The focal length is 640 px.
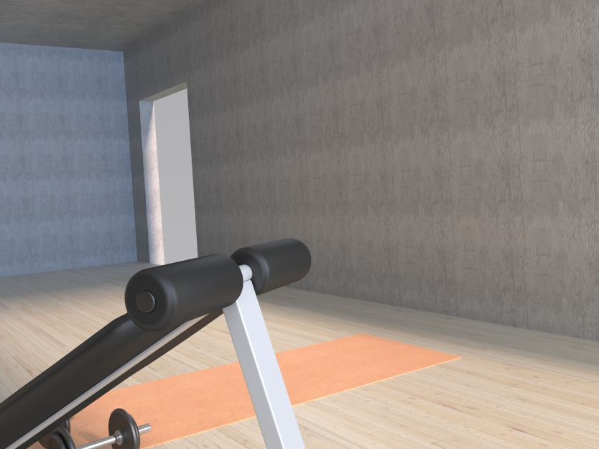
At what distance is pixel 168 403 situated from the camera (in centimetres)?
259

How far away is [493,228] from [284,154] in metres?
2.20

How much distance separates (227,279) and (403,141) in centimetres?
341

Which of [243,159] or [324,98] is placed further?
[243,159]

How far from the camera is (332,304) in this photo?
14.9 feet

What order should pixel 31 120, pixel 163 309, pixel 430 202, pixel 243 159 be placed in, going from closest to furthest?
pixel 163 309 < pixel 430 202 < pixel 243 159 < pixel 31 120

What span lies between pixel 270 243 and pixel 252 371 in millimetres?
235

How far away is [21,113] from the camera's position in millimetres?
7637

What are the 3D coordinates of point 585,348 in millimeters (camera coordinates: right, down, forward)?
(1368, 590, 3058)

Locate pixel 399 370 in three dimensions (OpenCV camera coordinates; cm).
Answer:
(45, 65, 286)

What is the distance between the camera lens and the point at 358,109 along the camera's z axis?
14.8ft

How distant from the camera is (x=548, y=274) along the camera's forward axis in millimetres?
3359

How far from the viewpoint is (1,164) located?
24.7 ft

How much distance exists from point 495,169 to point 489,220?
0.29 m

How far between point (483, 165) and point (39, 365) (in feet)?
8.72

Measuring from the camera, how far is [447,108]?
384 cm

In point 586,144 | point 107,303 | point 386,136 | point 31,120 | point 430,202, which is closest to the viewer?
point 586,144

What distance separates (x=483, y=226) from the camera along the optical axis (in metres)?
3.69

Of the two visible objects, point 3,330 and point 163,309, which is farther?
point 3,330

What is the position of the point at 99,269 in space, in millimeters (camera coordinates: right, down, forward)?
(-2412, 545, 7682)

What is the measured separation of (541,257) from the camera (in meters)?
3.39

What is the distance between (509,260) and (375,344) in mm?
909

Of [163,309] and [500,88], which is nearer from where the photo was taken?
[163,309]
